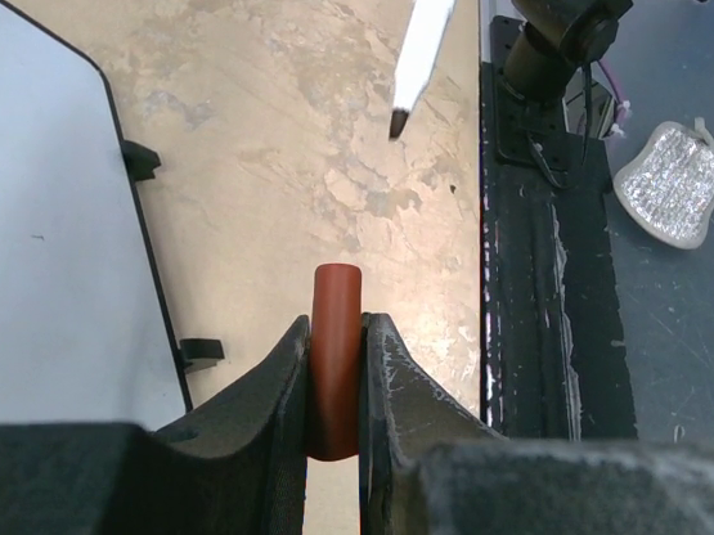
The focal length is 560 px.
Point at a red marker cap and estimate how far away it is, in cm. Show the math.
Location: (336, 337)
Edge pixels: (330, 461), (337, 263)
Apparent span = sqrt((337 - 330)**2 + (461 - 263)**2) = 198 px
True span ~ 4.1 cm
Distance = focal length * true span / apparent span = 560 * 4.1 / 198 = 11.6 cm
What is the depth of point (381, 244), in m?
0.432
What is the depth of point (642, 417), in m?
0.396
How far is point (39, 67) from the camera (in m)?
0.354
